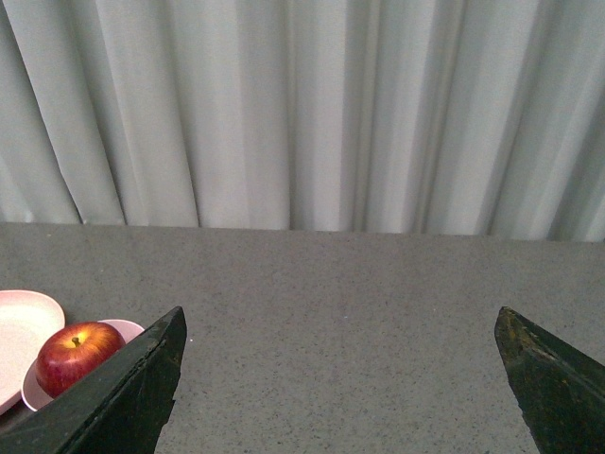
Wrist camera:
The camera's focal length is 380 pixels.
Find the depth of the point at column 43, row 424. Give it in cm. about 6.1 centimeters
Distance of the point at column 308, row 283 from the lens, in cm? about 57.3 centimeters
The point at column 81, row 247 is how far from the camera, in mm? about 664 millimeters
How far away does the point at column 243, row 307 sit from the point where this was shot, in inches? about 20.8 inches
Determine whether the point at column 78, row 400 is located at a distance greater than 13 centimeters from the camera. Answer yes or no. no
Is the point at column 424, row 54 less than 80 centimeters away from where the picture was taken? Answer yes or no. yes
